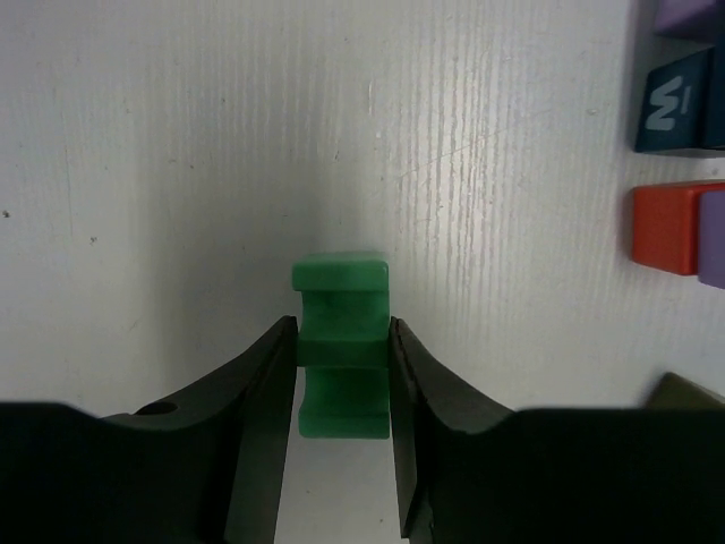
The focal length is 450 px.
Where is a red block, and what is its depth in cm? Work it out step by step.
Pixel: (665, 209)
Opposite edges: (677, 273), (679, 184)
Span in the image = √((679 − 677)² + (273 − 184)²) = 89 px
Real span ≈ 3.0 cm
Depth = focal length × real span / span in the image = 450 × 3.0 / 89 = 15.2 cm
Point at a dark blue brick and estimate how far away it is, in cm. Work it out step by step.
Pixel: (675, 93)
Opposite edges: (668, 150), (679, 60)
Span in the image = √((679 − 668)² + (150 − 60)²) = 91 px
Real span ≈ 2.9 cm
Depth = focal length × real span / span in the image = 450 × 2.9 / 91 = 14.3 cm
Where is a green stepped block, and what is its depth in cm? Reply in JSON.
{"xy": [343, 286], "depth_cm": 14.1}
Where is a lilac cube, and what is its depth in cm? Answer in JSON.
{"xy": [691, 19], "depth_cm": 14.1}
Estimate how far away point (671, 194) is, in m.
0.148
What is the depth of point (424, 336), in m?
0.181
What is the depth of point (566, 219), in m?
0.171
